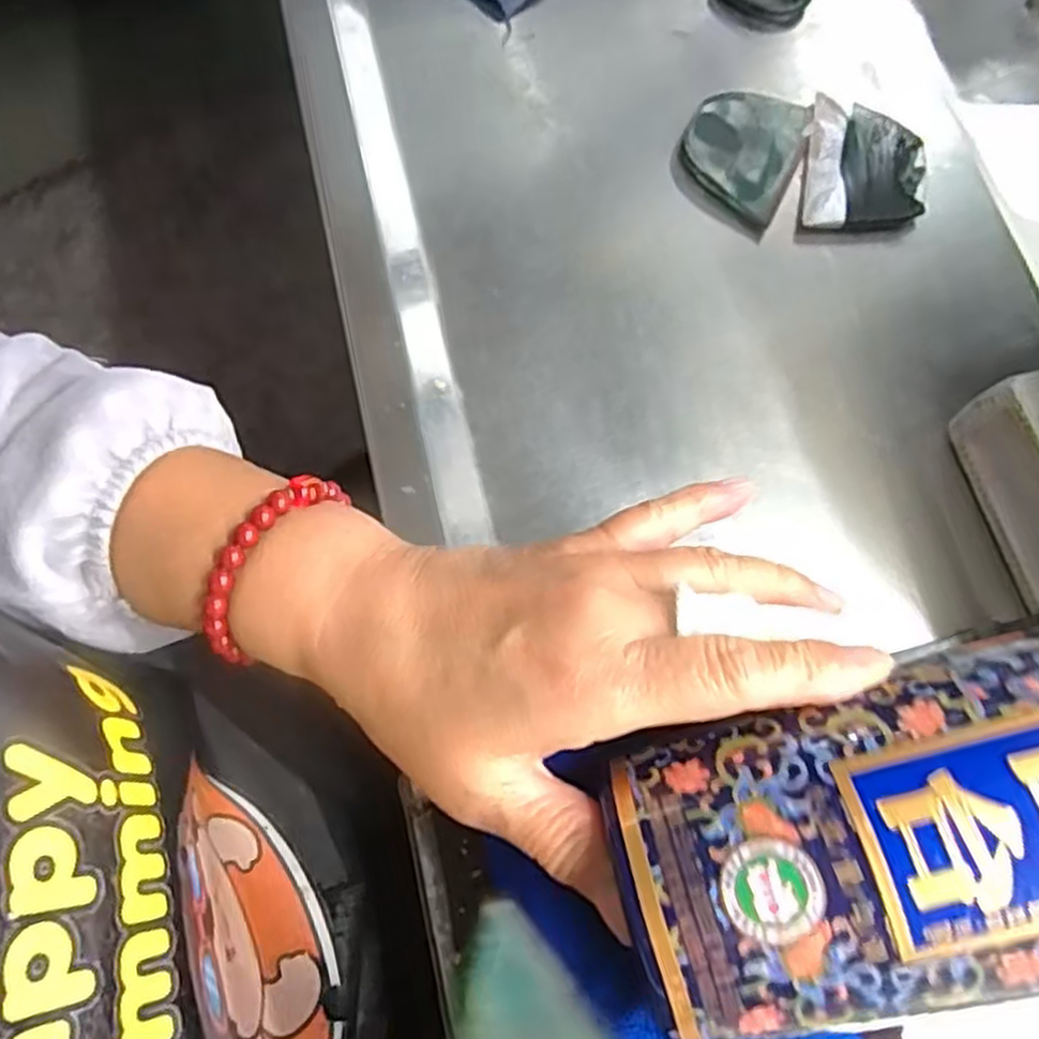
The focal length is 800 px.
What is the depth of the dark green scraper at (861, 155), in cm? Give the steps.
Opposite edges: (822, 93), (822, 232)
Real size ≈ 7.2 cm
Size in the image = 232 - 93 = 139 px
Depth = focal length · real size / size in the image = 800 · 7.2 / 139 = 41.4 cm
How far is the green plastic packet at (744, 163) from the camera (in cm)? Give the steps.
Opposite edges: (809, 106), (749, 230)
Real size ≈ 7.1 cm
Size in the image = √((809 - 749)² + (230 - 106)²) = 138 px
Depth = focal length · real size / size in the image = 800 · 7.1 / 138 = 41.2 cm
